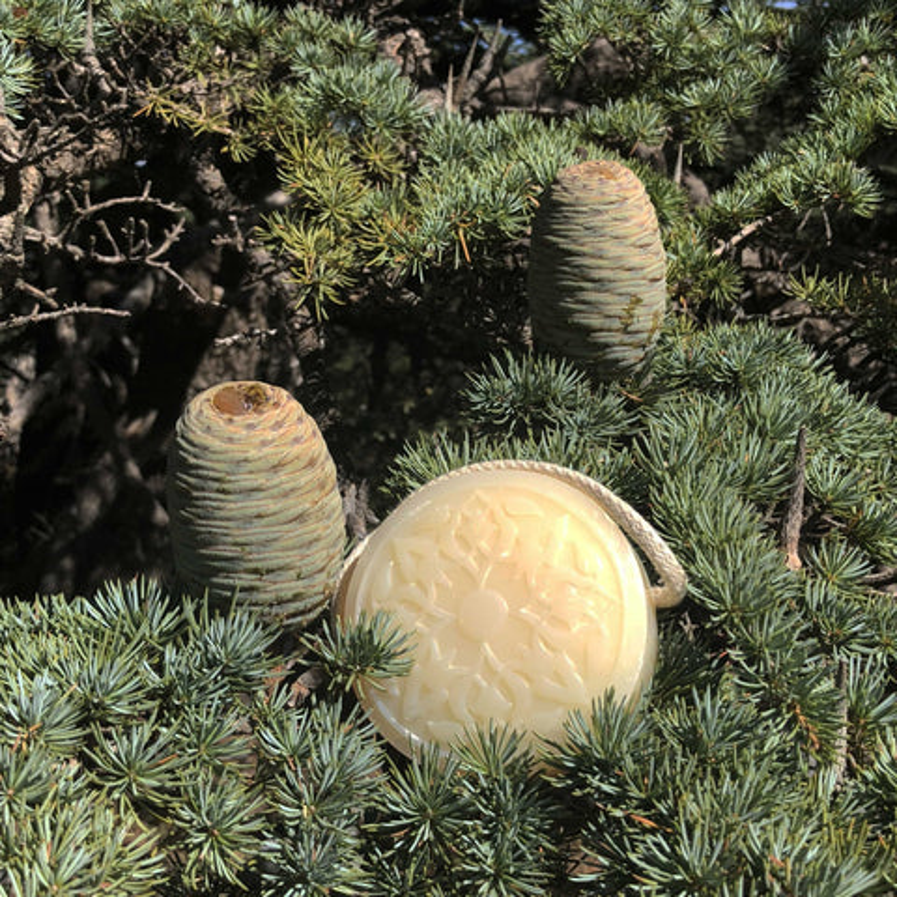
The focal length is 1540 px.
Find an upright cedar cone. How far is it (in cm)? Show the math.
Location: (255, 503)
Endpoints: (225, 384), (286, 625)
Span in pixels = sqrt((286 - 225)**2 + (625 - 384)**2) = 249 px
Real span ~ 7.6 cm
Distance from the camera = focal length * real span / span in pixels = 1540 * 7.6 / 249 = 47.0 cm
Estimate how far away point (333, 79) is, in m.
0.650
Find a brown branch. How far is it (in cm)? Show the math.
Location: (795, 505)
Endpoints: (789, 567), (802, 427)
Span in pixels = sqrt((802 - 789)**2 + (567 - 427)**2) = 141 px
Real span ~ 4.6 cm
Distance from the camera = focal length * real span / span in pixels = 1540 * 4.6 / 141 = 50.2 cm
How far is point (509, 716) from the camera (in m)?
0.459
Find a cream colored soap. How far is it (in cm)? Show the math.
Location: (501, 604)
Endpoints: (337, 612), (643, 593)
Span in pixels = sqrt((643 - 337)**2 + (612 - 593)**2) = 307 px
Real span ~ 9.4 cm
Distance from the camera = focal length * real span / span in pixels = 1540 * 9.4 / 307 = 47.2 cm
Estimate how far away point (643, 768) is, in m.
0.428
